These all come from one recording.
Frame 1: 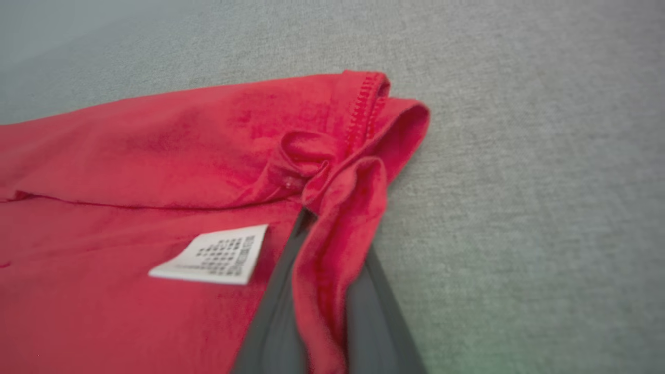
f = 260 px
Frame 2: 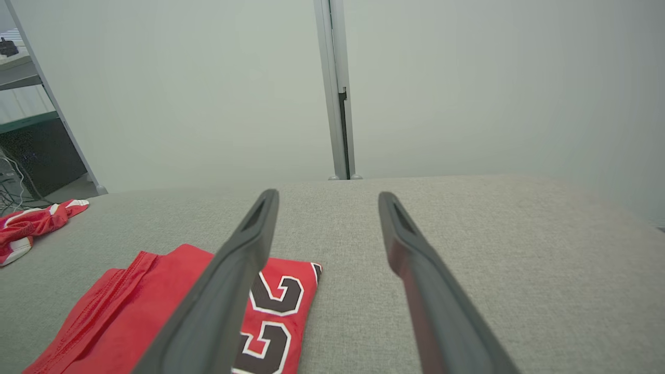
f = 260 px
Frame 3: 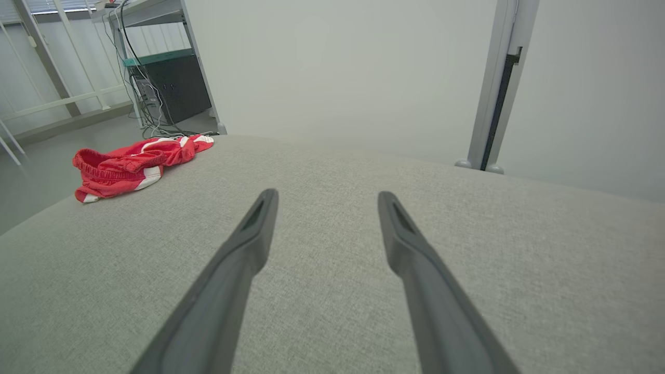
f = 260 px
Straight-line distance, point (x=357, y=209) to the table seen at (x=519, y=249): 16 cm.
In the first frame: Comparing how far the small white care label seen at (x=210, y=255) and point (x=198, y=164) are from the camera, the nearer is the small white care label seen at (x=210, y=255).
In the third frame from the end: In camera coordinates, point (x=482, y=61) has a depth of 12 cm.
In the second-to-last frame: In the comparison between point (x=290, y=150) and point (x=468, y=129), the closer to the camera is point (x=468, y=129).
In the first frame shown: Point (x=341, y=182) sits 8 cm from the camera.
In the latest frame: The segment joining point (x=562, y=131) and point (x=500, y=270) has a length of 49 cm.
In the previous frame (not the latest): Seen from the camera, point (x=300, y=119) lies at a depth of 74 cm.
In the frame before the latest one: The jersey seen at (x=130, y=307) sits 23 cm from the camera.
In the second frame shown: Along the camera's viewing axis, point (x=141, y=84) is 78 cm out.
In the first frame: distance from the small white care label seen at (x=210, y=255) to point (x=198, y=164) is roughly 5 cm
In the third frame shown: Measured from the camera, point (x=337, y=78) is 72 cm away.
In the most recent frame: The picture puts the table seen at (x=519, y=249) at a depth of 23 cm.
